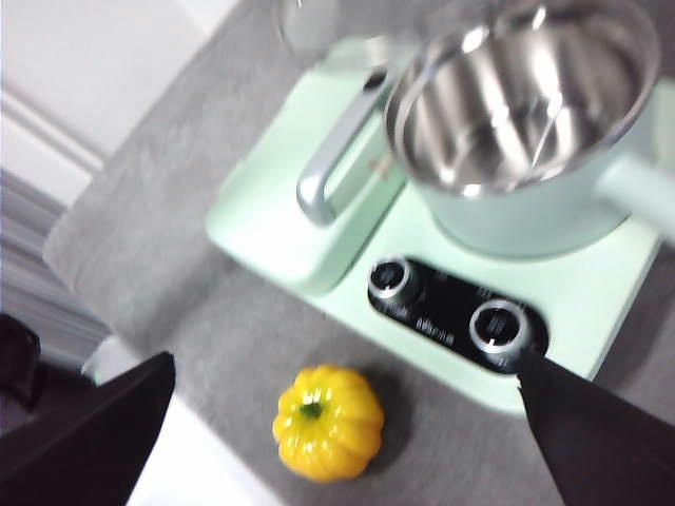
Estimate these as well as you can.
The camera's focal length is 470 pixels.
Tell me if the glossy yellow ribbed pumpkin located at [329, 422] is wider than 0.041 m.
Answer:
yes
